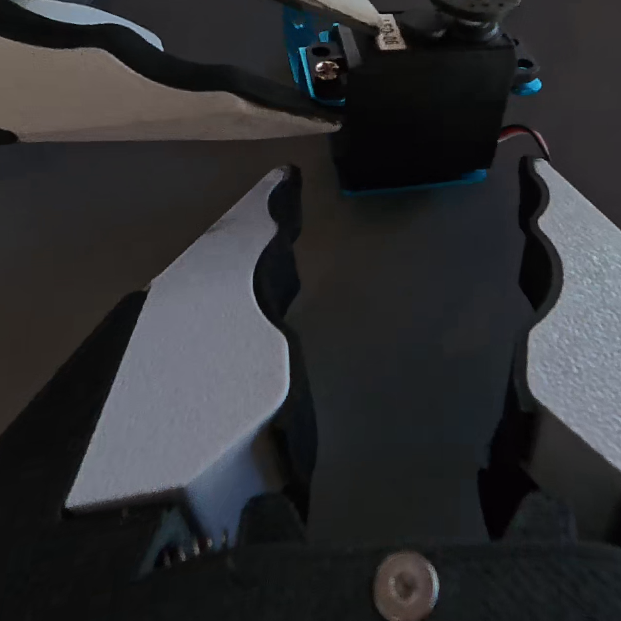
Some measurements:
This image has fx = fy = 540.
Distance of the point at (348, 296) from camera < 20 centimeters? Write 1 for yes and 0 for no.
1

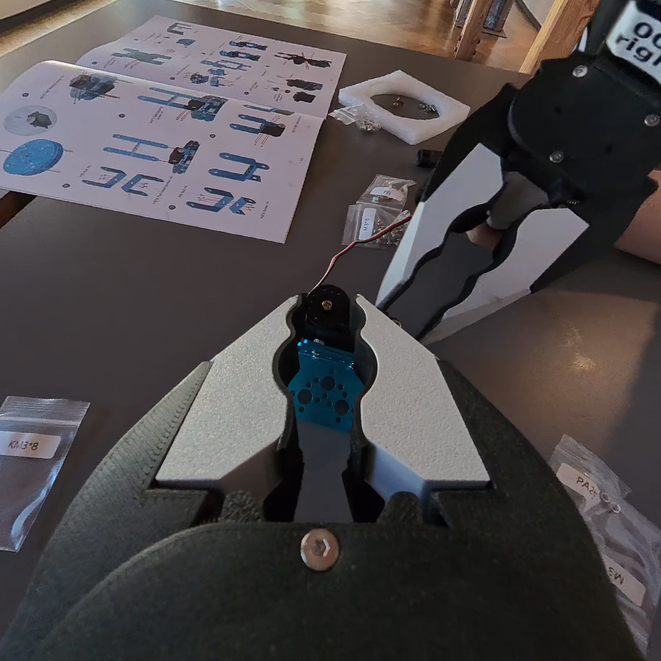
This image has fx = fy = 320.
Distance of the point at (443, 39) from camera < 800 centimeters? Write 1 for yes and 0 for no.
1

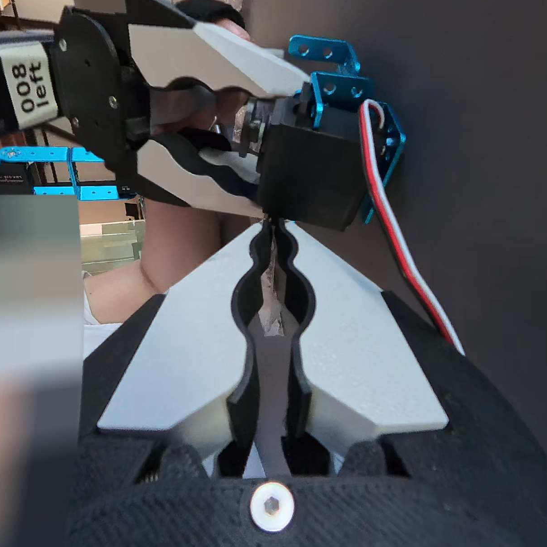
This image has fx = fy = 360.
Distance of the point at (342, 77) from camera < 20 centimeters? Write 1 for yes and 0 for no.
1

